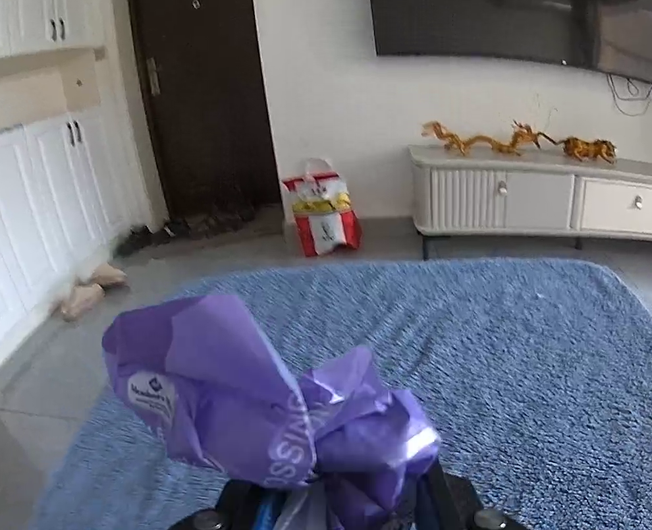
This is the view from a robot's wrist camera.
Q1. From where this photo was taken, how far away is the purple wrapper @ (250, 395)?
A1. 0.08 m.

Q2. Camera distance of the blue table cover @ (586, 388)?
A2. 0.28 m.

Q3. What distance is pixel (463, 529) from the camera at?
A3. 0.06 m.

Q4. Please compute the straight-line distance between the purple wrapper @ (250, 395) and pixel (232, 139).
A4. 2.55 m.

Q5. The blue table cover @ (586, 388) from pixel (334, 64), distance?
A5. 1.63 m.

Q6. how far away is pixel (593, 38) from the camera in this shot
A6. 1.27 m.

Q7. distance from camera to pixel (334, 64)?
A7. 1.58 m.

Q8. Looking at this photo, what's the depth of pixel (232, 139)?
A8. 2.42 m.

